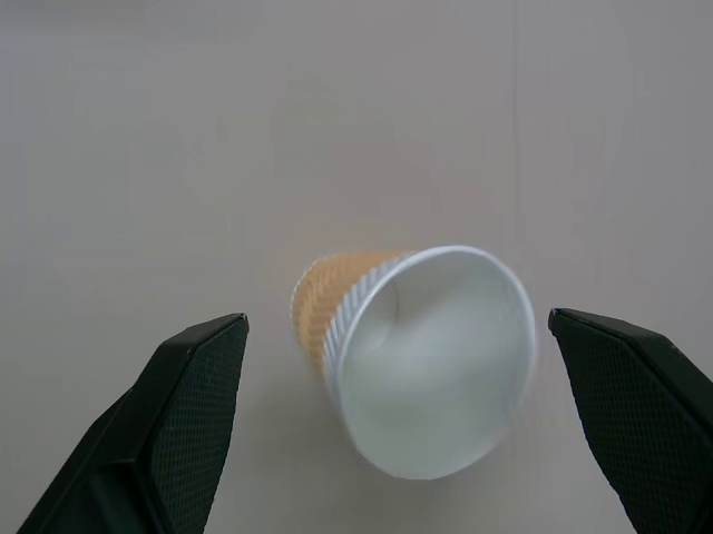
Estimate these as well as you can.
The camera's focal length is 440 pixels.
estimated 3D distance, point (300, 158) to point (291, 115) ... 2 cm.
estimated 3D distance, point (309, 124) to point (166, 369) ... 14 cm.
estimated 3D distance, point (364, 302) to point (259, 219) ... 8 cm.
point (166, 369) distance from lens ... 7 cm.
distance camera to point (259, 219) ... 19 cm.
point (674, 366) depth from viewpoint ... 7 cm.
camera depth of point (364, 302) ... 13 cm.
